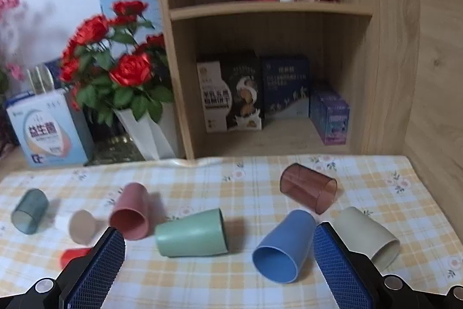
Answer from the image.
Hey, how wide's the translucent brown cup at pixel 307,186, in centimetres? Answer: 6.3
The blue cup at pixel 281,248 — depth, in centimetres? Answer: 31.5
Say which is more distant from the camera: the beige cup at pixel 362,235 or the red cup at pixel 128,217. Answer: red cup
Compute the depth of the flower pot at pixel 155,140 in camera coordinates. In centimetres, please. Answer: 61.1
